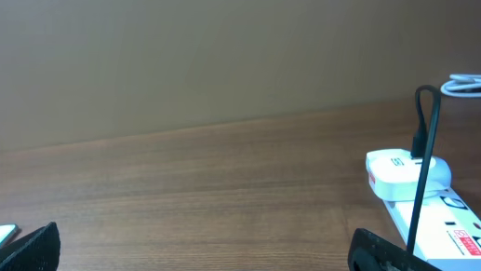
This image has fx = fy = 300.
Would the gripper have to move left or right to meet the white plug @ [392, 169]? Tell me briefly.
For the white plug @ [392, 169], it's right.

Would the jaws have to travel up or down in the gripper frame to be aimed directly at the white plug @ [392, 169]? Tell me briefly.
Go down.

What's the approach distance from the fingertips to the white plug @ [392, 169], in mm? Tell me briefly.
193mm or so.

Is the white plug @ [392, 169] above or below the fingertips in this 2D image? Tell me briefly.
The white plug @ [392, 169] appears above the fingertips in the 2D image.

